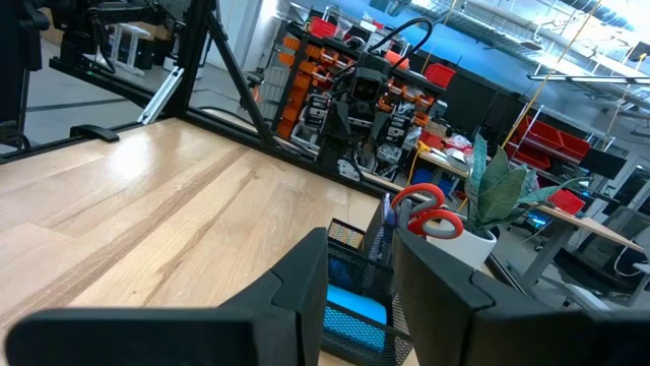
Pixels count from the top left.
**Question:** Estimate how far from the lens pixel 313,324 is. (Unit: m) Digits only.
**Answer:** 0.07

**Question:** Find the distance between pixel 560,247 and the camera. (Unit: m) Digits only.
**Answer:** 2.71

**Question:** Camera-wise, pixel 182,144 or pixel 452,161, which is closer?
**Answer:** pixel 182,144

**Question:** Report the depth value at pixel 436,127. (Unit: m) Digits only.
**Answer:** 2.61

